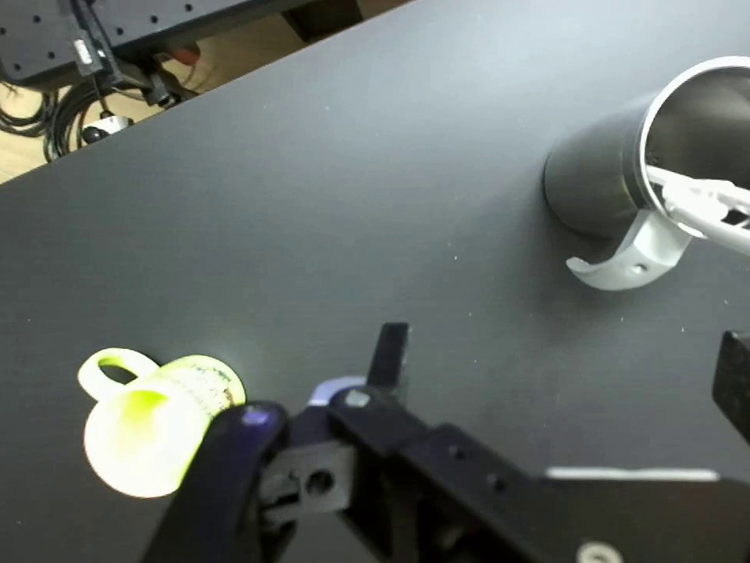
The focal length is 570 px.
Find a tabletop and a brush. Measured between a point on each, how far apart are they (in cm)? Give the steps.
Tabletop: at (423, 195), depth ~ 49.9 cm
Brush: at (706, 210), depth ~ 24.6 cm
Gap across the image ~ 14.4 cm
Depth gap = 49.9 - 24.6 = 25.3 cm
Straight-line distance = sqrt(gap across the image**2 + depth gap**2) = sqrt(14.4**2 + 25.3**2) = 29.1 cm
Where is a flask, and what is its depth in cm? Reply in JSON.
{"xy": [596, 175], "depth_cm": 35.1}
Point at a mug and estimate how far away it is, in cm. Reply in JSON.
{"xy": [163, 422], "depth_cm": 44.2}
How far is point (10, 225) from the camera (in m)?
0.496
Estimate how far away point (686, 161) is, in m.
0.364
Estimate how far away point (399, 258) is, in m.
0.506
